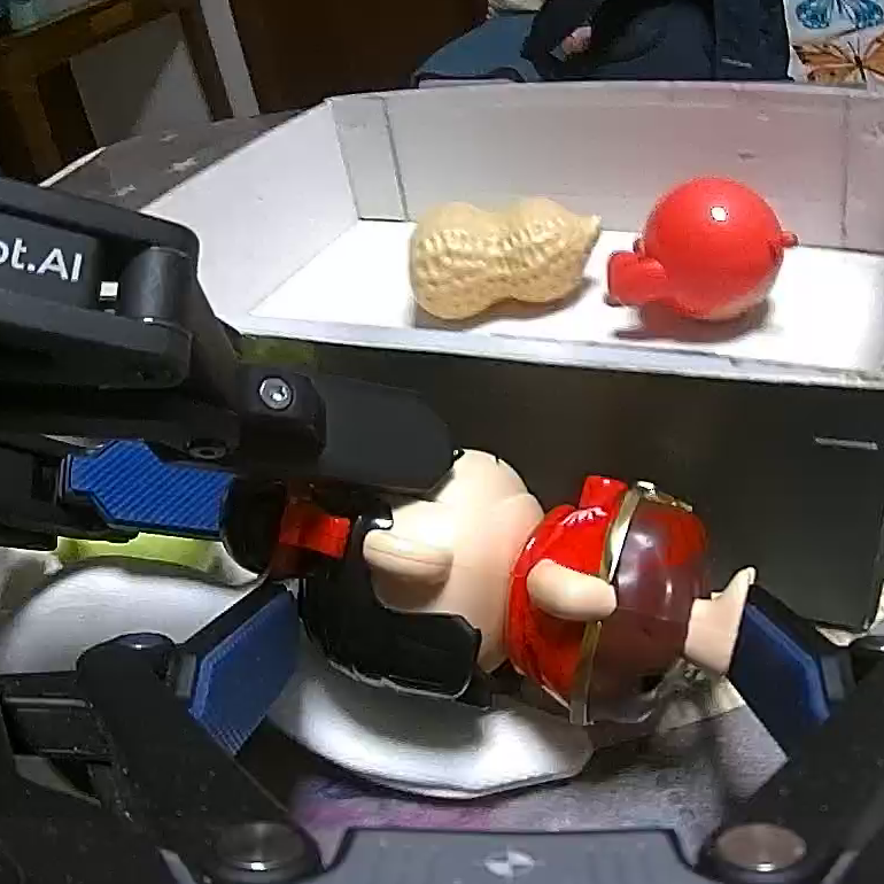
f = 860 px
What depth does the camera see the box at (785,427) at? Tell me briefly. It's 16 cm away.
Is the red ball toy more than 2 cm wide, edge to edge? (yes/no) Yes
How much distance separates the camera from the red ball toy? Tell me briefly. 27 cm from the camera.
